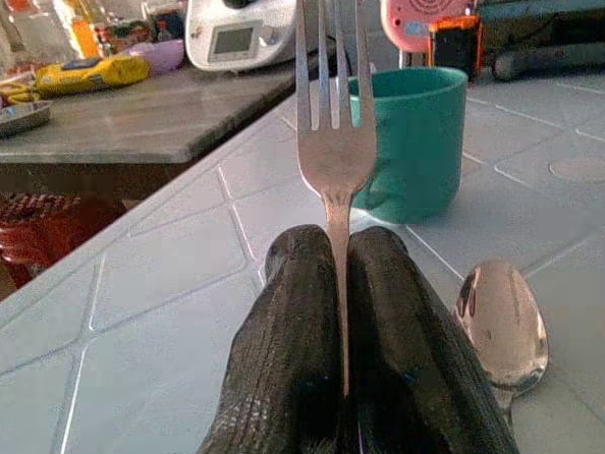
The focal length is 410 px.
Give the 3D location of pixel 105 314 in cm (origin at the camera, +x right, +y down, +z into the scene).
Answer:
(-11.7, 5.1, 24.7)

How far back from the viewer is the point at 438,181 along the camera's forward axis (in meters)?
0.25

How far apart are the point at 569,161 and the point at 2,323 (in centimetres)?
41.1

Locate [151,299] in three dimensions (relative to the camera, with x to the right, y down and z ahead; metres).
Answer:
(-0.092, 0.044, 0.253)

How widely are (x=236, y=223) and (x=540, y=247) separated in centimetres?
20.5

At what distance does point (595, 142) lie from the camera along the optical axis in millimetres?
339

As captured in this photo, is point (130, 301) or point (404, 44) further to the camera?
point (404, 44)

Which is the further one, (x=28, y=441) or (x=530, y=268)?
(x=530, y=268)

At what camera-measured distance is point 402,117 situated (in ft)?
0.73

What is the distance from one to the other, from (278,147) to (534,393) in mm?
350

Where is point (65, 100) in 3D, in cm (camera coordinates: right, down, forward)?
(-53.1, -28.4, 92.8)

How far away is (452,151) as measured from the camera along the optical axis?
0.24 metres

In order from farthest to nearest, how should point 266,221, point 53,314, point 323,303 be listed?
point 266,221 → point 53,314 → point 323,303

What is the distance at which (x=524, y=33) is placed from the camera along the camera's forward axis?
57.2cm

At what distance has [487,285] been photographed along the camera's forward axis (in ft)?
0.62

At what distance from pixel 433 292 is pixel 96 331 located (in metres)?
0.22

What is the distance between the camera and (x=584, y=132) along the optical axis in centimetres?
35.7

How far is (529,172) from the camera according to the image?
0.31 meters

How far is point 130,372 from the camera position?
0.20 m

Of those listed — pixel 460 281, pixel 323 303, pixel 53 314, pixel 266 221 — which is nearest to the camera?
pixel 323 303

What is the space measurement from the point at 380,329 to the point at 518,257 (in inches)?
7.81

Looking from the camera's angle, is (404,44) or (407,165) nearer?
(407,165)

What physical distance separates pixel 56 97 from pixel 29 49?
0.50 meters
